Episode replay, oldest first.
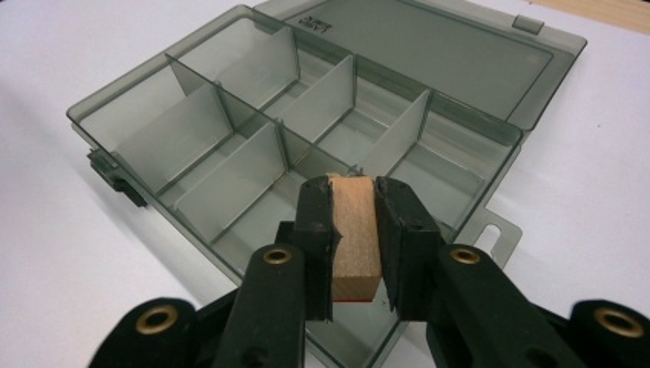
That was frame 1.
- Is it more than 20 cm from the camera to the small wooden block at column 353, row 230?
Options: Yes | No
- No
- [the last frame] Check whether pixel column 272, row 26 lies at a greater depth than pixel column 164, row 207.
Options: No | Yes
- Yes
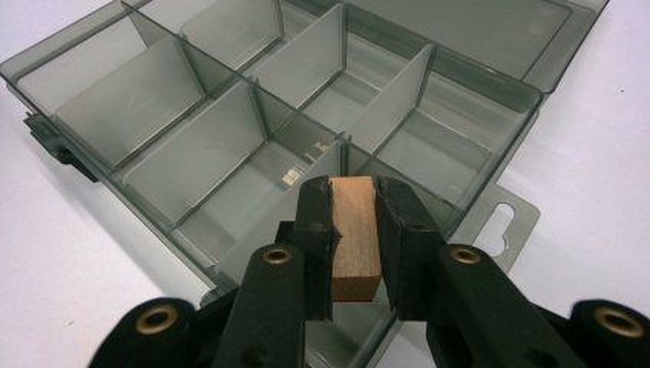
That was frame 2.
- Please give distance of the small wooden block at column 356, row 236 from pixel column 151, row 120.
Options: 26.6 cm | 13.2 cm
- 13.2 cm
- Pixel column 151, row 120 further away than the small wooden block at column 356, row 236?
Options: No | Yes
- Yes
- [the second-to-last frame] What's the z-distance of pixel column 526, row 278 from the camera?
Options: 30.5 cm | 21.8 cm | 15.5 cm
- 15.5 cm
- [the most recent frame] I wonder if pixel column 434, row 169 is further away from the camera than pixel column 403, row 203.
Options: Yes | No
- Yes
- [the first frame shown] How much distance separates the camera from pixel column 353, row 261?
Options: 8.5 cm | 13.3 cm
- 8.5 cm
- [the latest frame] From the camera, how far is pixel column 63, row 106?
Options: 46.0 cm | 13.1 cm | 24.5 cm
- 13.1 cm
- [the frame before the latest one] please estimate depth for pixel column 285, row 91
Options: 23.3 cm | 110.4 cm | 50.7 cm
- 23.3 cm
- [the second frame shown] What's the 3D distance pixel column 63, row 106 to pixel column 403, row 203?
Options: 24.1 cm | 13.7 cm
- 13.7 cm
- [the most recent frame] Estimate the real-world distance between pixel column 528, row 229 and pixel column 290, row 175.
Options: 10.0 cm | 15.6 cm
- 10.0 cm
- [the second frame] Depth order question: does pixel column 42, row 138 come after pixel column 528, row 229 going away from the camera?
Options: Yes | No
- Yes
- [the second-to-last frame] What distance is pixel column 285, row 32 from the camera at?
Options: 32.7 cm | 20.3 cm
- 20.3 cm
